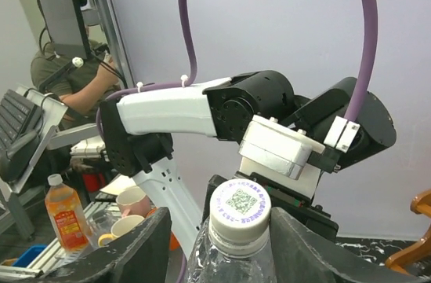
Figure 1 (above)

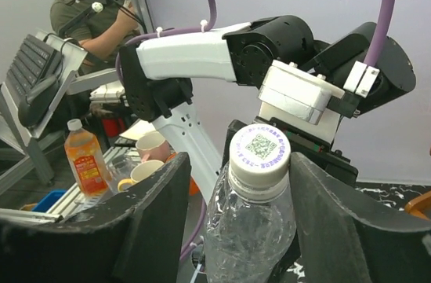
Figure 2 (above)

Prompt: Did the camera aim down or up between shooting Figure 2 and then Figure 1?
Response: Up

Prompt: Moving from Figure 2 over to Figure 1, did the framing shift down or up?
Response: Up

